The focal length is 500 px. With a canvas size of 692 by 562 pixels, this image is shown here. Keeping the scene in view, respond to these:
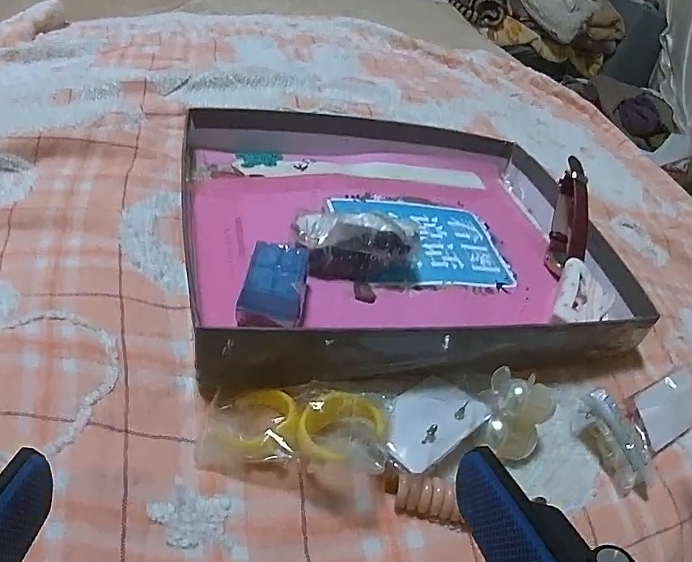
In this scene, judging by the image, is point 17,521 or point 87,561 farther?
point 87,561

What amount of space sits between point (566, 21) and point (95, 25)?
159.5 cm

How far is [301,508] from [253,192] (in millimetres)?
221

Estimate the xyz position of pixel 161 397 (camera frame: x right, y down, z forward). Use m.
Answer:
(-0.084, 0.053, 0.213)

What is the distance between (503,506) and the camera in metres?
0.09

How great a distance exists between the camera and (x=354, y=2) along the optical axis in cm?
105.4

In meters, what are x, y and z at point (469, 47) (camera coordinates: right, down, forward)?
(0.269, -0.477, 0.929)

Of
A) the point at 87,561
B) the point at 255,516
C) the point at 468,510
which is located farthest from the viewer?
the point at 255,516

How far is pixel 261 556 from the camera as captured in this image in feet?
0.58

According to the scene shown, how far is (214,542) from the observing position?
0.17m

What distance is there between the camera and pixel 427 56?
30.22 inches

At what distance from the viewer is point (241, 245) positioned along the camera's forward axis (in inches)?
11.66

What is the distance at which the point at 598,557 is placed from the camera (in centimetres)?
7.0

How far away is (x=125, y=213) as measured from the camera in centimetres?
29.8

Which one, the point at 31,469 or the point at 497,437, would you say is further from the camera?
the point at 497,437

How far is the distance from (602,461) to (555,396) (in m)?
0.05

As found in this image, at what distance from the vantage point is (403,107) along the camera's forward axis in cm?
54.1

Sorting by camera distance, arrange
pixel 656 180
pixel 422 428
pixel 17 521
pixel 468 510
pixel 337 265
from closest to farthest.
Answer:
1. pixel 17 521
2. pixel 468 510
3. pixel 422 428
4. pixel 337 265
5. pixel 656 180

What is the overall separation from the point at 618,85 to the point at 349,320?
1.79m

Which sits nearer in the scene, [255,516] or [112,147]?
[255,516]

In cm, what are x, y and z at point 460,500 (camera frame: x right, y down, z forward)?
(3.0, 5.2, 11.1)

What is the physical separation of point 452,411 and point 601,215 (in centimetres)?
34.4

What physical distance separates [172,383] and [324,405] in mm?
73
